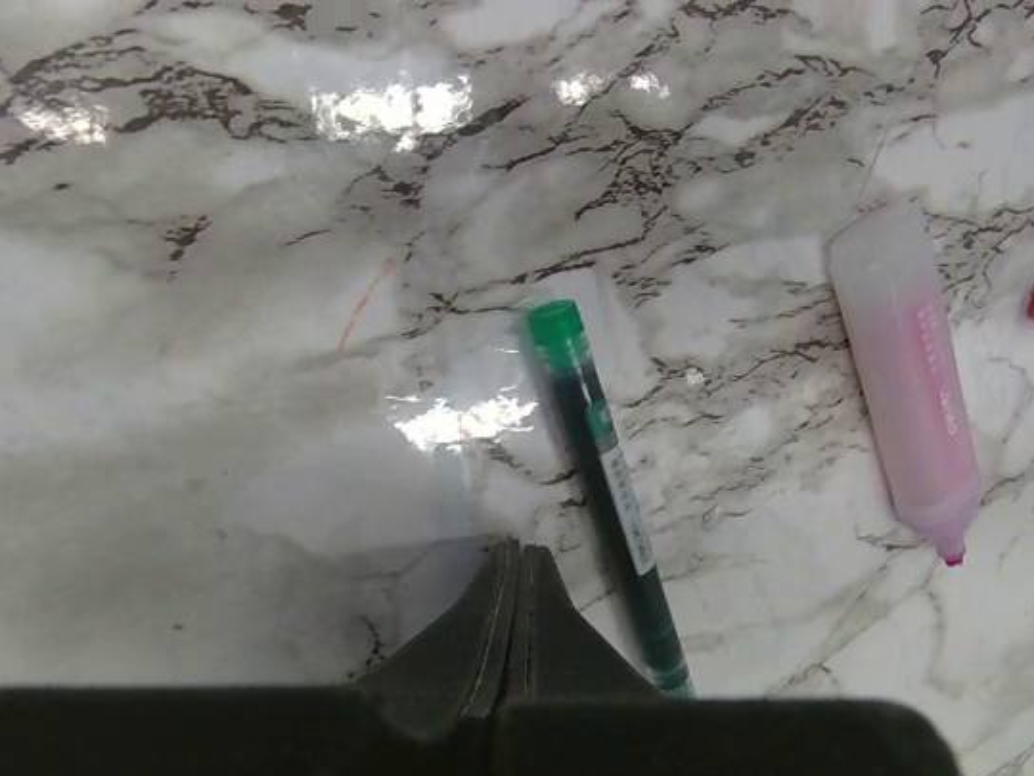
The 3D distance between the pink highlighter near (883, 263) and the pen near (556, 324) comes to 3 inches.
